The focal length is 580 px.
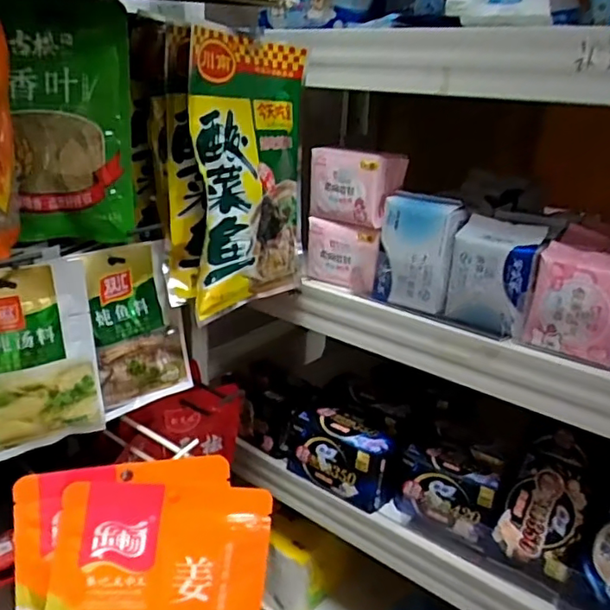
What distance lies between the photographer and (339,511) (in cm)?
82.3

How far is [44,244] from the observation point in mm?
525

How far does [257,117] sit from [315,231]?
0.186m

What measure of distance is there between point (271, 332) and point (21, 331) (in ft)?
2.217

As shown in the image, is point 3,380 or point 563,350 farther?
point 563,350

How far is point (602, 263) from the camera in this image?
552 mm

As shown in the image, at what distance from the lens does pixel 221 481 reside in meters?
0.378

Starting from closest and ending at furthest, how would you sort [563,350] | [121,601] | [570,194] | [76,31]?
[121,601] < [76,31] < [563,350] < [570,194]

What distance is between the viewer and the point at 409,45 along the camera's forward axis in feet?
1.862

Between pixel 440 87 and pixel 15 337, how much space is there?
0.452 meters

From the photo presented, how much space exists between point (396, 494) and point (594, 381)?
0.330m

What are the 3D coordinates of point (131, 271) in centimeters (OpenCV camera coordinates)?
(-17.1, -3.3, 57.6)

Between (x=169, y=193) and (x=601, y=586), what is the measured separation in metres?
0.612

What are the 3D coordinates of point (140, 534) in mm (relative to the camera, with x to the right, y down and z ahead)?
(-101, 141, 357)

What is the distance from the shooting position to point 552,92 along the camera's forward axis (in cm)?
51.3

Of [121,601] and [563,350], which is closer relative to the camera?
[121,601]

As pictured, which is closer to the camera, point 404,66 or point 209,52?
point 209,52

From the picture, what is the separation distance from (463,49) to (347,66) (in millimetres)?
125

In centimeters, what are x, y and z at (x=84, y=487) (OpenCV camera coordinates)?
(-13.2, 10.9, 34.8)

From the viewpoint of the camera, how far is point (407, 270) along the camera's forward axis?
2.178 ft

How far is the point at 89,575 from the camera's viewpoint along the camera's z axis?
342 millimetres

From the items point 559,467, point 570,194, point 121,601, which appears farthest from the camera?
point 570,194

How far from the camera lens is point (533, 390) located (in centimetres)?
58.3
